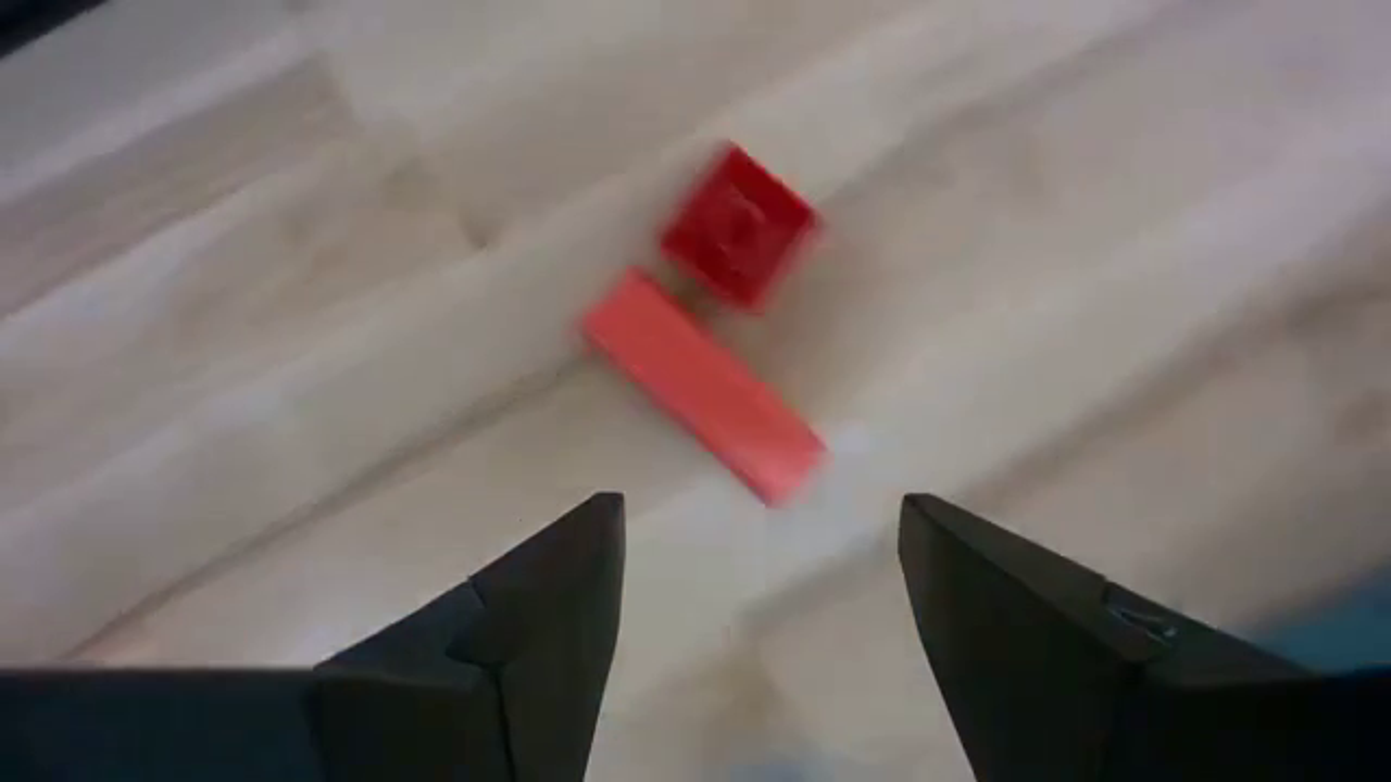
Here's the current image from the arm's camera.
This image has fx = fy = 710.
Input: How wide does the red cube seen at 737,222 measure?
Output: Looks like 3.0 centimetres.
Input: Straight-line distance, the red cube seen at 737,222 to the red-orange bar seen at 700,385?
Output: Close to 4.4 centimetres.
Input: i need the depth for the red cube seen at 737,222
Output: Maybe 17.9 centimetres.
